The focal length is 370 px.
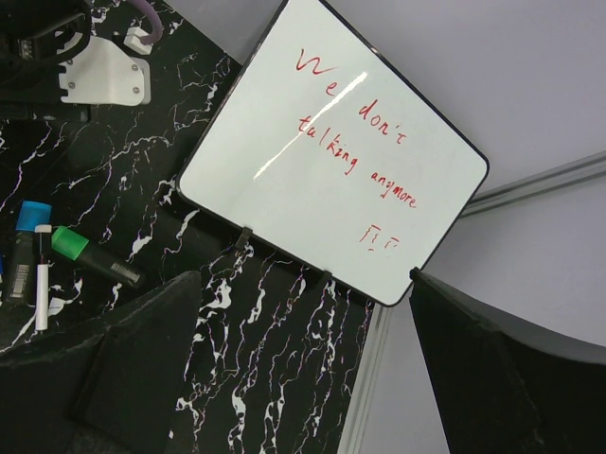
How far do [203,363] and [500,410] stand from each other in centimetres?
44.0

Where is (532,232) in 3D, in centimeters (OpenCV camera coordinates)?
(35.3, 0.2, 57.5)

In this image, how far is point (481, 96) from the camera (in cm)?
52.1

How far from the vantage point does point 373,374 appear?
2.056 ft

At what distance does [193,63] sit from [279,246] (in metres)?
0.31

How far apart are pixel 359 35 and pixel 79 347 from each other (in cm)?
49.5

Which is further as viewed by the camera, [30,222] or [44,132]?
[44,132]

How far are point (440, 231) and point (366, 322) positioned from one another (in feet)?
0.65

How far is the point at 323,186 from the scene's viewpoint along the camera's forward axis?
525mm

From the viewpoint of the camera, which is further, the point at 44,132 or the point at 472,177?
the point at 472,177

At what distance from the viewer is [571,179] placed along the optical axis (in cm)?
55.2

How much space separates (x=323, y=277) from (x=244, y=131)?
0.24 meters

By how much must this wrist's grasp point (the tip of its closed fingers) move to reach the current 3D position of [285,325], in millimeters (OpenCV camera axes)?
(-29, 119, 394)

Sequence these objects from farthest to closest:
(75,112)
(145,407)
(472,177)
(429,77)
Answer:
(472,177) → (429,77) → (75,112) → (145,407)

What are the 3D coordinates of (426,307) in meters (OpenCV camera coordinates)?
(0.042, 0.027, 0.130)

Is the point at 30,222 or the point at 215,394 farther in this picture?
the point at 215,394

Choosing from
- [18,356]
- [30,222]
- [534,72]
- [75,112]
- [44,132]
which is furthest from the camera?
[534,72]

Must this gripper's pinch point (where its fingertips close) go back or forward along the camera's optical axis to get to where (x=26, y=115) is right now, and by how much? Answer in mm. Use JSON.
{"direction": "forward", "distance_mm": 193}

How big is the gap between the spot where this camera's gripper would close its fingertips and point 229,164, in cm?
35.3

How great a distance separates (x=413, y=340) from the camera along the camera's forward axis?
645 mm

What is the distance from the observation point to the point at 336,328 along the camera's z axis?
0.59m

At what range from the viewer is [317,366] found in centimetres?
55.7

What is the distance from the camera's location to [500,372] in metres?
0.08

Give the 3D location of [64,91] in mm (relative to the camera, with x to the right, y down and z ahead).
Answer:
(-215, -125, 326)

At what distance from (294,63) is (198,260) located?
0.28 m

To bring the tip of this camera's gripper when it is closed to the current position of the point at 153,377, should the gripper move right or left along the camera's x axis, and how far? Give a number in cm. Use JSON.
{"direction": "left", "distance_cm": 4.2}

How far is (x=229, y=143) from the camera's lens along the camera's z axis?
0.47 metres
